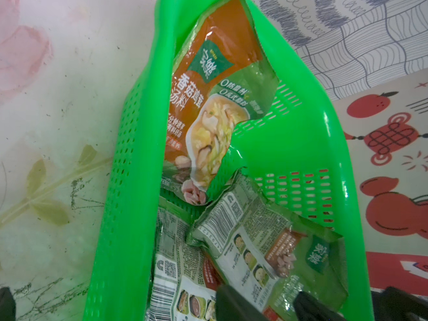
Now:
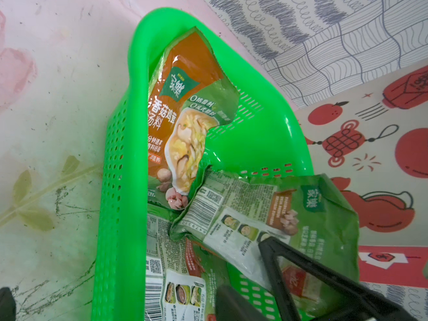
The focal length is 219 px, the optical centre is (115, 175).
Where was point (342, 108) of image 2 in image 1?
[389, 99]
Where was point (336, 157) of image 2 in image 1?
[381, 154]
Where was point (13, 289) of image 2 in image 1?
[24, 287]
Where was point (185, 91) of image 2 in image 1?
[216, 73]
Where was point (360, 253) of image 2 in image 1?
[404, 262]
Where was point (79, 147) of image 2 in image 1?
[96, 136]
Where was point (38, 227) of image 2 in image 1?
[52, 221]
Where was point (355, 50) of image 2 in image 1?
[401, 35]
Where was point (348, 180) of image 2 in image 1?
[395, 180]
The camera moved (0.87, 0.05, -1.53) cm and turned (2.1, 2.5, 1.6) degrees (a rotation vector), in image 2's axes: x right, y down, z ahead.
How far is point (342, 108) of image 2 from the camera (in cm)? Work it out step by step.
Match in image 1: (389, 99)
Lens distortion: small, but non-square pixels can throw off triangulation
Estimated depth ≈ 28.9 cm
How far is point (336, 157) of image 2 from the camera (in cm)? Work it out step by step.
Match in image 1: (381, 154)
Lens distortion: small
With the camera's turn undone = (381, 154) rotated by (-2.1, -2.5, -1.6) degrees = (357, 156)
Shift in x = 357 − 336 = 21 px
Pixels from centre = 357 − 115 = 242 px
Depth = (focal length × move right − pixels from centre × move ahead) / shift = (219 × 0.87 − 242 × (-1.53)) / 21 = (190.53 − (-370.26)) / 21 = 560.79 / 21 = 26.7 cm
